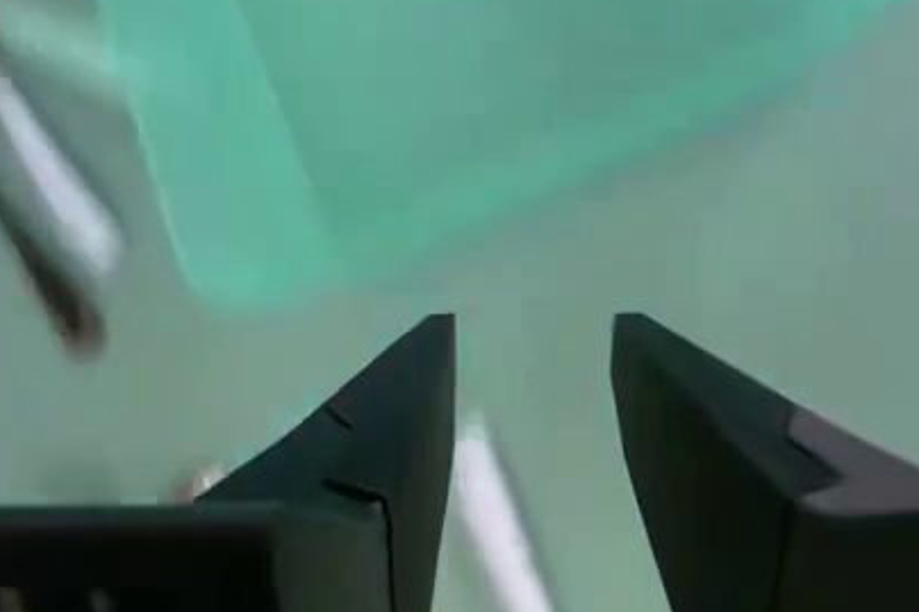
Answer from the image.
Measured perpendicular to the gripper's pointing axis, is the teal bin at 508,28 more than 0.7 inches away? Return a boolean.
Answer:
true
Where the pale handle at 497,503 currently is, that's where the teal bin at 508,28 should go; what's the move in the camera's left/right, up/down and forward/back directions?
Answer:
left 0.1 inches, down 5.8 inches, back 0.2 inches
